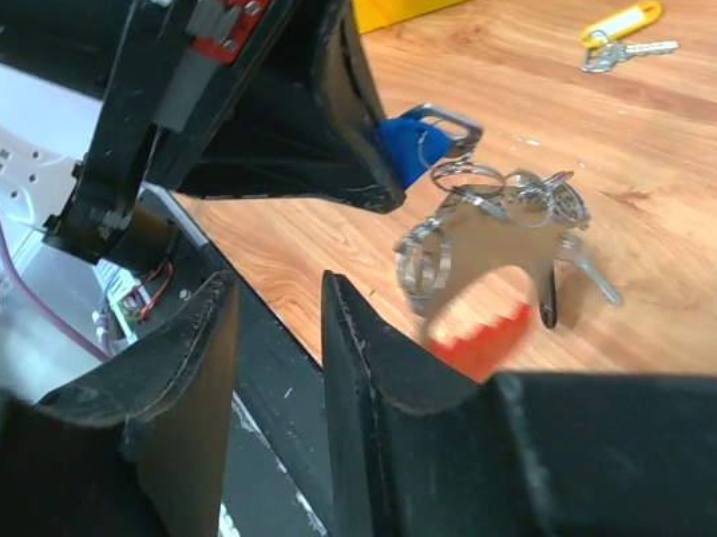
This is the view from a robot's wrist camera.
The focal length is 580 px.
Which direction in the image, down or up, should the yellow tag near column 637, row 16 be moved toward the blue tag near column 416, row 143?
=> down
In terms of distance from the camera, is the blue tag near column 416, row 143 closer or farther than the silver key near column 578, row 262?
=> closer
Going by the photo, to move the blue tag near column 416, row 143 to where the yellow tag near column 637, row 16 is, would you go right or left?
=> right
